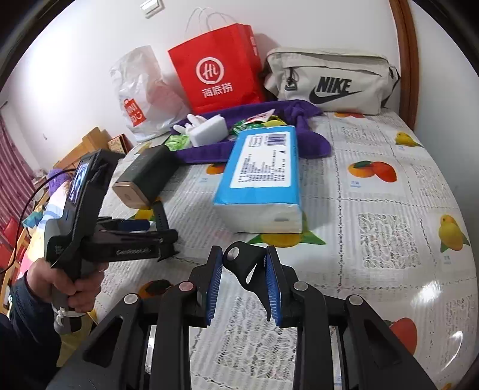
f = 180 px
Question: Who's closer to the camera, the white sponge or the fruit-print tablecloth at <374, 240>?
Answer: The fruit-print tablecloth

Question: Compute the depth of the purple cloth in camera coordinates.
Answer: Around 0.281 m

Question: Compute the norm of the vector from the white sponge at <210, 130> to the red paper bag at <221, 66>.
Answer: Around 0.222 m

